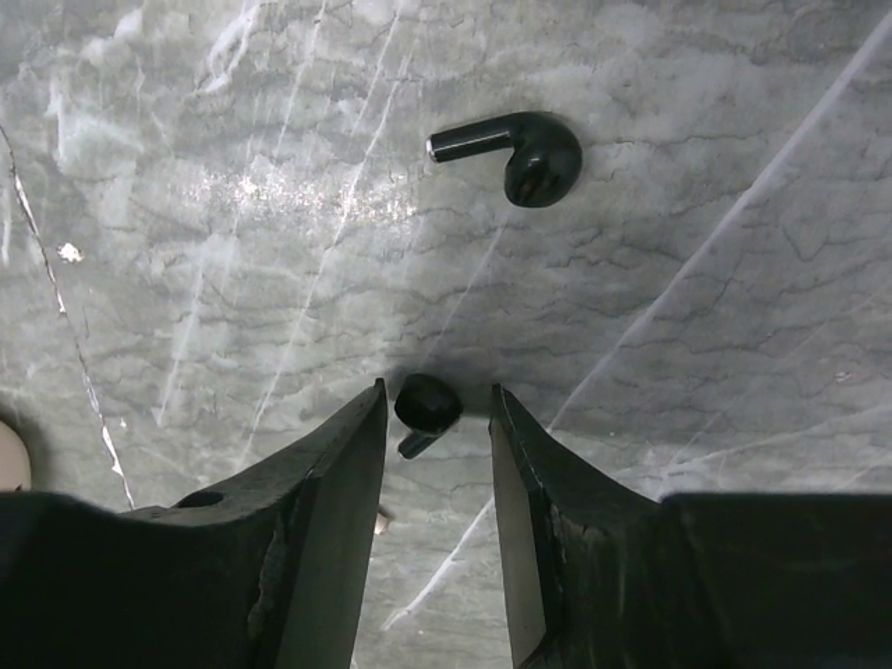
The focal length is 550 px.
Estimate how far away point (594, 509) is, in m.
0.07
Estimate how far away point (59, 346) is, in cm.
16.7
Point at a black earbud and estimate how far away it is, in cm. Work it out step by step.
Pixel: (428, 407)
Edge pixels: (399, 394), (440, 435)
Span in pixels = sqrt((440 - 399)^2 + (435 - 394)^2) = 58 px
Real span: about 1.6 cm
Depth = focal length * real span / span in pixels = 550 * 1.6 / 58 = 15.2 cm
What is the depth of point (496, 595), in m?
0.20
